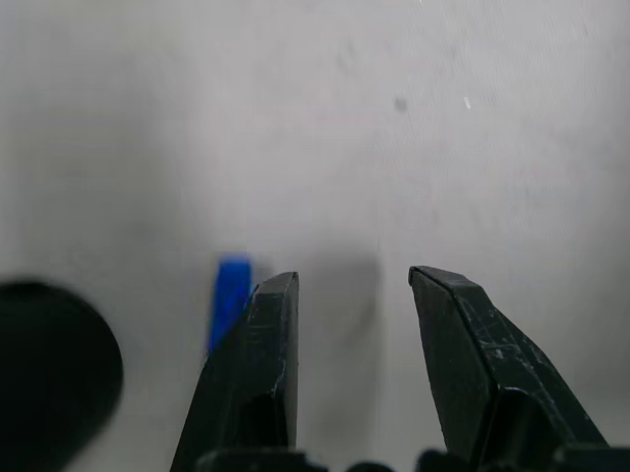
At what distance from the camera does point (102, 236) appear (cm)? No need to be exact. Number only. 12
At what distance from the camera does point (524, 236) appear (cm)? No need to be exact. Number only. 12
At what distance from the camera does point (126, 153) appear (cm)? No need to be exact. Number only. 12
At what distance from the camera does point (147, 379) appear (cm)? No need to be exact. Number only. 13
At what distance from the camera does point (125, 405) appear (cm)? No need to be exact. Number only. 13
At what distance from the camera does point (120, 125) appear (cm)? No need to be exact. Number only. 12
